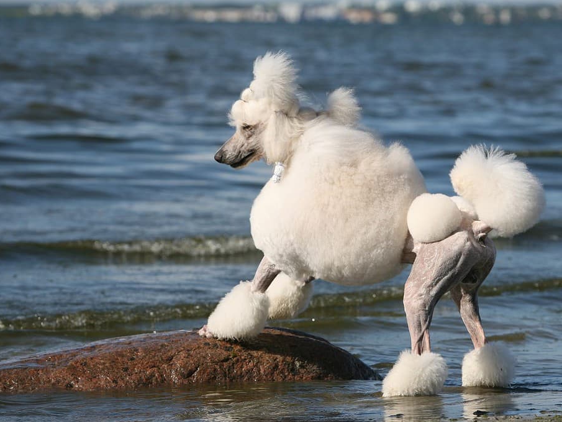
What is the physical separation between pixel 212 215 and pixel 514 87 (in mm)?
39827

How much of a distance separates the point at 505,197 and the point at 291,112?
1.25m

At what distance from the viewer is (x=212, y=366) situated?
11.8 meters

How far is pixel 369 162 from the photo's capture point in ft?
33.0

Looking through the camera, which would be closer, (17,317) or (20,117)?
(17,317)

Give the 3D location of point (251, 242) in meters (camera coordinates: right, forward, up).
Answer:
(-0.33, 21.17, -0.36)

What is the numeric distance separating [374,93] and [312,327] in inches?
1591

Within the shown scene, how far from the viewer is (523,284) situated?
1851 cm

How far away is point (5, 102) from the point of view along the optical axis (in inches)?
1825

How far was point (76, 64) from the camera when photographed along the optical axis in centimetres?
7104

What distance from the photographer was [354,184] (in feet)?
32.7

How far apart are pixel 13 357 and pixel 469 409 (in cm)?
401

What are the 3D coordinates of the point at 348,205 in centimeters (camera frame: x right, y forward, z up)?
(36, 996, 3)

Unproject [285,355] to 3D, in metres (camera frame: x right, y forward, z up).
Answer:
(0.03, 12.15, -0.94)

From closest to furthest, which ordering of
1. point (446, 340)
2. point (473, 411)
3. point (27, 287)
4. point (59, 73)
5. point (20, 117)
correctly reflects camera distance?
point (473, 411) → point (446, 340) → point (27, 287) → point (20, 117) → point (59, 73)

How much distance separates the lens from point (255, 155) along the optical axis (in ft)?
34.6

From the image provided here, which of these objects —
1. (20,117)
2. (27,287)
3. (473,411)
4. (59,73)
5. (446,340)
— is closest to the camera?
(473,411)

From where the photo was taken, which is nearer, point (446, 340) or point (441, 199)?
point (441, 199)

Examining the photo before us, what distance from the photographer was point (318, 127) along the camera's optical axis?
10.2m

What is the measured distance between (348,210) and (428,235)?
1.49 ft

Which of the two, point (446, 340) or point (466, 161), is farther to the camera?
point (446, 340)

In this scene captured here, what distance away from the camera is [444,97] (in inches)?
2183

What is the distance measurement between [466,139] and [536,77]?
32.3 meters
